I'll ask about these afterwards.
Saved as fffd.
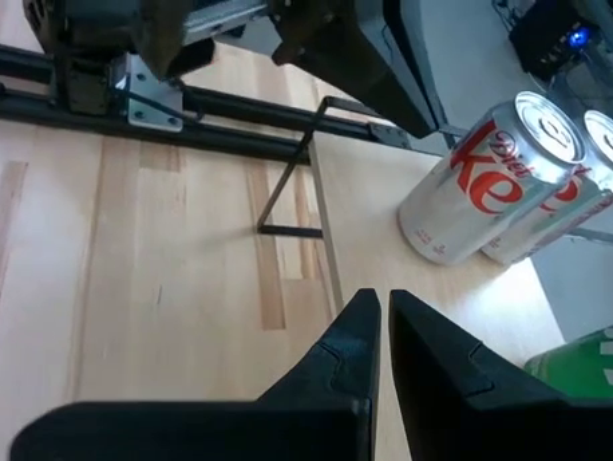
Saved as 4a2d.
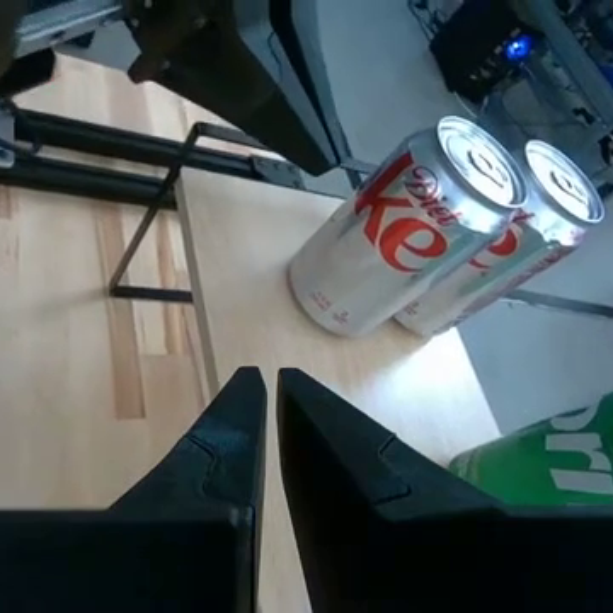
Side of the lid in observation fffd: right.
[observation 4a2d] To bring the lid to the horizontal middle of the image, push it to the left.
